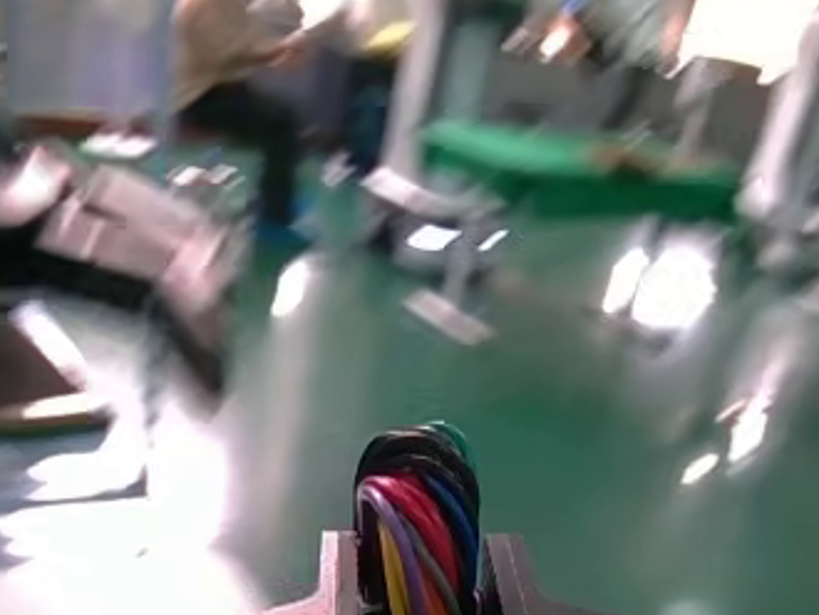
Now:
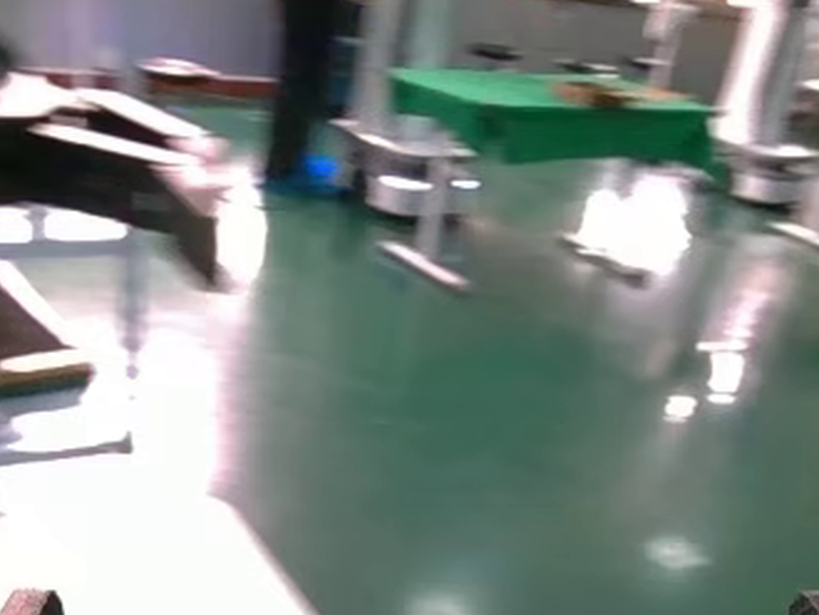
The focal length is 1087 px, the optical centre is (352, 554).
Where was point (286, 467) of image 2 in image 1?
[297, 519]
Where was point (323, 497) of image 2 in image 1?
hidden
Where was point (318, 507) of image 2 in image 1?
hidden
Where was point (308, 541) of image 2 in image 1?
hidden
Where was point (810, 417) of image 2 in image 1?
out of view
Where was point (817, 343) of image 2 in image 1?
out of view
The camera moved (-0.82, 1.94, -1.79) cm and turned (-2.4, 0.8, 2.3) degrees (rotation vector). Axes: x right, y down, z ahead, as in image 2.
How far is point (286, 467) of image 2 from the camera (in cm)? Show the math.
Same point in image 1: (297, 519)
Lens distortion: small
With the camera's turn undone = (297, 519) rotated by (2.4, -0.8, -2.3) degrees = (279, 476)
Parallax in y = 476 - 467 = 9 px, too small to triangulate
Depth by eye ≈ 247.3 cm
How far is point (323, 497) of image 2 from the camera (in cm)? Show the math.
Same point in image 1: hidden, so can't triangulate
Depth by eye ≈ 239.2 cm
